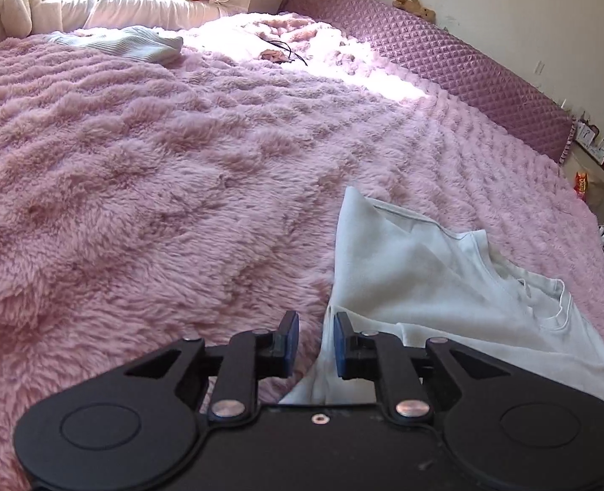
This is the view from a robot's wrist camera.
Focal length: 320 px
How far off is the pale ribbed garment from whoever took this picture? If something is missing from the image, reply "None".
Answer:
0.455m
Find a small white T-shirt and give the pixel. If something is missing from the image, reply "None".
Answer:
(418, 278)
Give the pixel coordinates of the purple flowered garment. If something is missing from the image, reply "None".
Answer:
None
Where in the image can you see the fluffy pink blanket? If something is missing from the image, reply "None".
Answer:
(185, 177)
Measure how far the surface at (553, 253) and the surface at (327, 278) are from each other.
Answer:
0.493m
